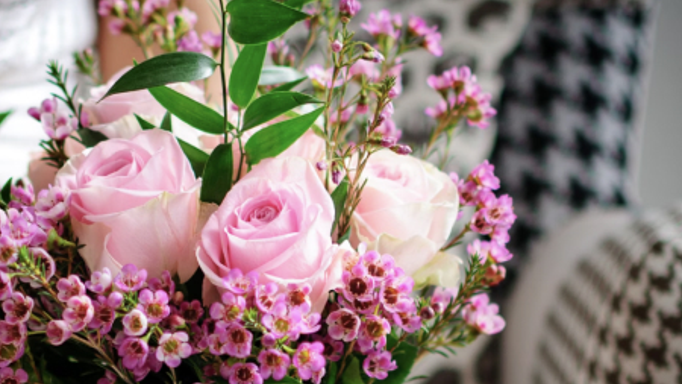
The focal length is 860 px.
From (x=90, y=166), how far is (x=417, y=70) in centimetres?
79

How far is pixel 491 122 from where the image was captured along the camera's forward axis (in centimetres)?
118

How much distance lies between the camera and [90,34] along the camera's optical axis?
902mm

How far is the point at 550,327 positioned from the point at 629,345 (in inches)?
6.4

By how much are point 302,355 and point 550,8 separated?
0.90 metres

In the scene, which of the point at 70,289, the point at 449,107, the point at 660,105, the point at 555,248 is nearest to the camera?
the point at 70,289

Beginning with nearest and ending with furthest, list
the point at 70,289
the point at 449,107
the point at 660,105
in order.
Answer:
the point at 70,289 < the point at 449,107 < the point at 660,105

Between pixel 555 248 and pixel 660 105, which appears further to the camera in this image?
pixel 660 105

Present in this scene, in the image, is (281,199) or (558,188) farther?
(558,188)

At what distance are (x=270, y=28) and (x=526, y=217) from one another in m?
0.80

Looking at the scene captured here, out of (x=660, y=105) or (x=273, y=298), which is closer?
(x=273, y=298)

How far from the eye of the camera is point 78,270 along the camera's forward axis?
42 centimetres

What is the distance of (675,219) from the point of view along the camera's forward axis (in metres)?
0.90

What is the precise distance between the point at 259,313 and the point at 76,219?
10cm

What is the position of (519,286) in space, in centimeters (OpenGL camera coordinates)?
(22, -12, -113)

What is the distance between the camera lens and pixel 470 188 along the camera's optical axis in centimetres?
49

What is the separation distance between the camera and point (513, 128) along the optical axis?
1.18 meters

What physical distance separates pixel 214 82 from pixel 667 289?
483mm

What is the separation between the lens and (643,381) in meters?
0.82

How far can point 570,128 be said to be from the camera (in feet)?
3.80

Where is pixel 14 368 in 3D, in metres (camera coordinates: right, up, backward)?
(-0.16, -0.09, -0.40)

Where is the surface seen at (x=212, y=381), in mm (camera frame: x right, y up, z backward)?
(-62, -91, -407)

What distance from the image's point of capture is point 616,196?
3.78 ft
